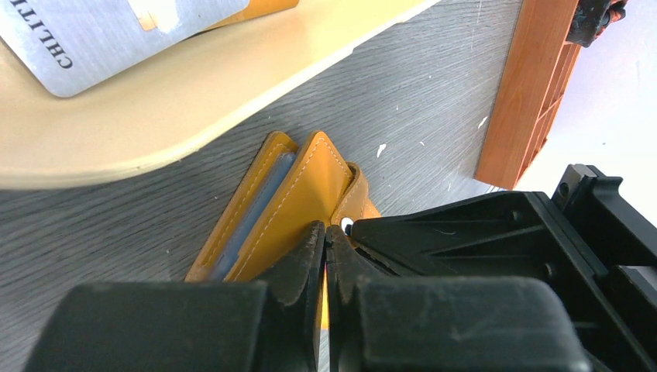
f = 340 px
How much distance separates the camera from pixel (x=346, y=200)? (in mm) A rough figure will do.
153 millimetres.
How much distance separates the camera from pixel (x=490, y=91)? (in mm) A rough figure will do.
363 millimetres.
How much distance separates the camera from pixel (x=441, y=261)? (in mm) A rough figure will do.
138 millimetres.
How much distance separates the camera from pixel (x=567, y=265)? (in mm) A rough figure will do.
116 millimetres.
How much distance separates the camera from pixel (x=143, y=231)? (in mm) A rough figure will do.
101 millimetres.
How much distance separates the camera from pixel (x=146, y=195)? (in mm) A rough figure will do.
98 millimetres.
How far does the camera sit from pixel (x=184, y=89)? (in mm) A rough figure will do.
67 millimetres.
How far does pixel (x=346, y=200) sit from pixel (x=567, y=265)? (in mm) A rough figure will do.
87 millimetres.
